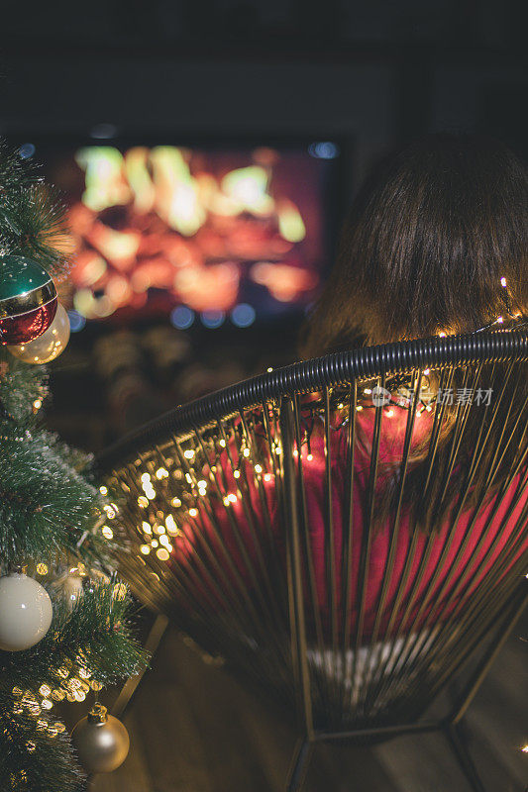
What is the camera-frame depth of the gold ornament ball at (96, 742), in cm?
93.9
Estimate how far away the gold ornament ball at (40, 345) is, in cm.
78.6
